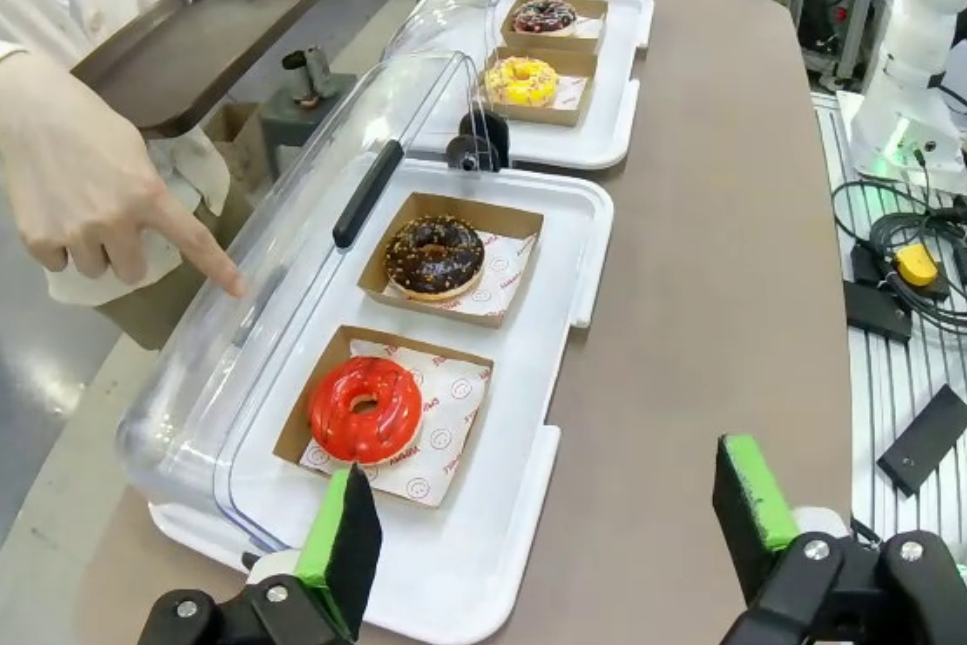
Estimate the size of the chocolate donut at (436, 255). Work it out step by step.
Real size ≈ 9.0 cm
Edge pixels: (385, 258), (483, 258)
Apparent size = 483 - 385 = 98 px
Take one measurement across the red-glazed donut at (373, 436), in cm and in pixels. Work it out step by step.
Real size ≈ 8.8 cm
Edge pixels: (309, 411), (420, 411)
Apparent size = 420 - 309 = 111 px
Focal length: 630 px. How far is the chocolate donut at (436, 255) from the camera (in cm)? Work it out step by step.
Depth = focal length · real size / apparent size = 630 · 9.0 / 98 = 57.9 cm
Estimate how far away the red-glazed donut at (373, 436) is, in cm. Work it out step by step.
Depth = focal length · real size / apparent size = 630 · 8.8 / 111 = 49.9 cm
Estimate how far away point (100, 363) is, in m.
1.653
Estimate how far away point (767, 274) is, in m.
0.575
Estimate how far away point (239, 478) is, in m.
0.475
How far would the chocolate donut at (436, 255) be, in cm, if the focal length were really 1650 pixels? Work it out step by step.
Depth = focal length · real size / apparent size = 1650 · 9.0 / 98 = 151.5 cm
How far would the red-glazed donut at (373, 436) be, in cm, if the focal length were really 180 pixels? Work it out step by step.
Depth = focal length · real size / apparent size = 180 · 8.8 / 111 = 14.3 cm
